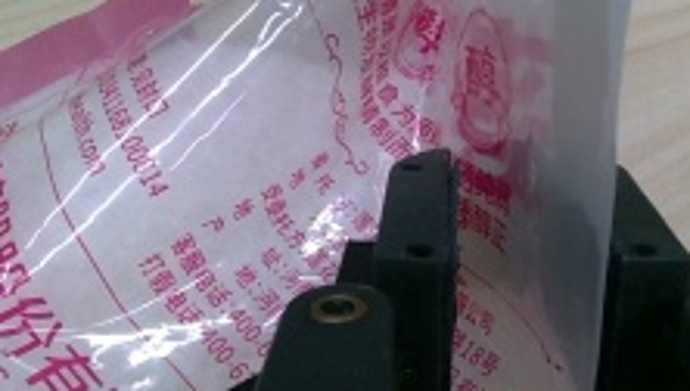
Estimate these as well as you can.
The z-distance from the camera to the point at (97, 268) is 0.10 metres.
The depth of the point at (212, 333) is 0.10 metres.
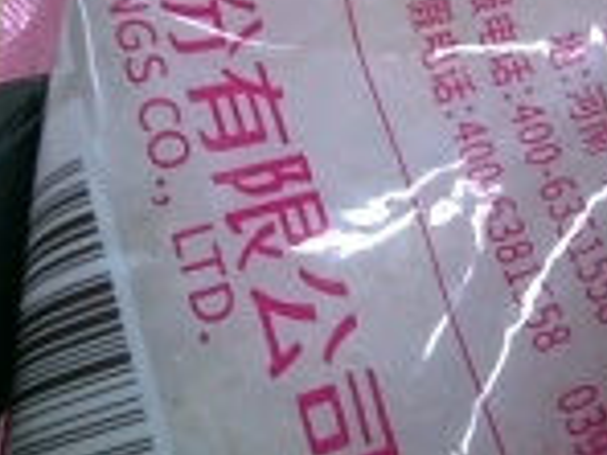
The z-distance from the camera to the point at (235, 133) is 0.06 metres.
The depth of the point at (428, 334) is 0.06 metres.
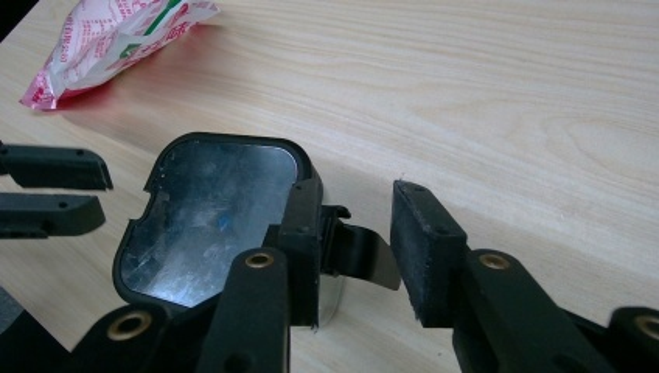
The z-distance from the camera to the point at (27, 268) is 0.26 metres.
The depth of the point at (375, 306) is 0.18 metres.
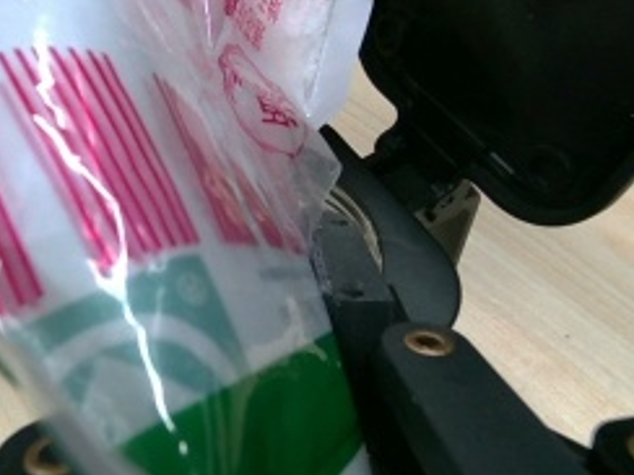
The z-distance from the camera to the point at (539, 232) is 0.23 metres.
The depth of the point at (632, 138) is 0.10 metres.
